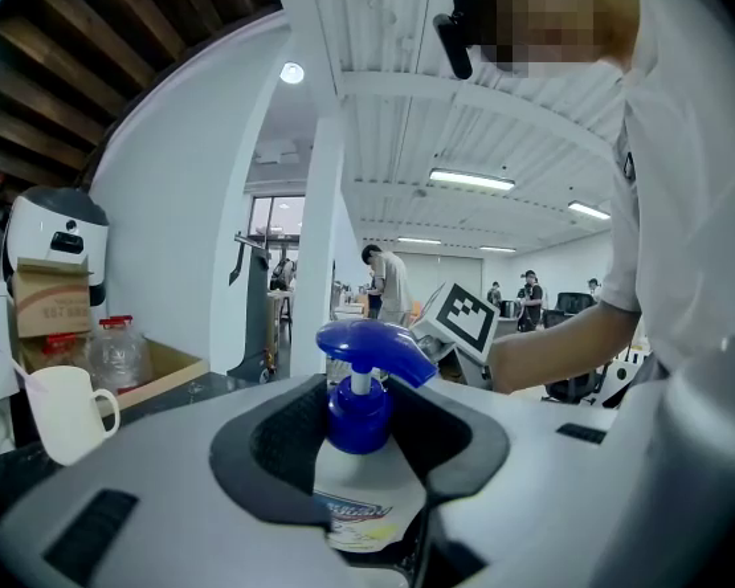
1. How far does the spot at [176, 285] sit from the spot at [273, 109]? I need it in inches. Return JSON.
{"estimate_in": 111.0}
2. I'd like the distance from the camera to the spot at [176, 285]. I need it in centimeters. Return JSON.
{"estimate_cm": 59.6}
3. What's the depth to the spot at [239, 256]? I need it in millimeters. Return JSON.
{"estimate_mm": 1050}
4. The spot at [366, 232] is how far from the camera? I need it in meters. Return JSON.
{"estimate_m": 4.209}
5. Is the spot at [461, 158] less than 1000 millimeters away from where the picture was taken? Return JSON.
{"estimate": false}
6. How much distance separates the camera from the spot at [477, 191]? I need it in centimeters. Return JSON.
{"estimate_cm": 303.7}
